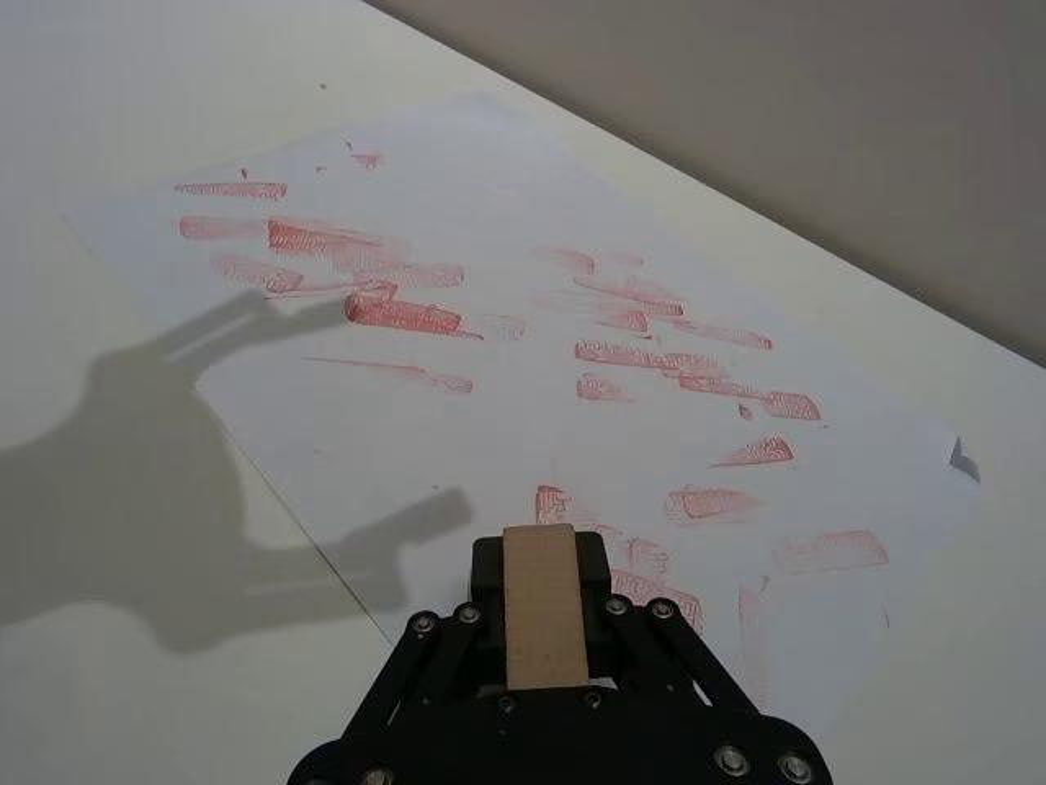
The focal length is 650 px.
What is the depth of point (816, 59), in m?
0.276
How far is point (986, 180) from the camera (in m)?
0.269
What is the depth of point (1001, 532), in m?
0.212
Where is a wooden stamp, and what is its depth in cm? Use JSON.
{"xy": [543, 609], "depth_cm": 14.3}
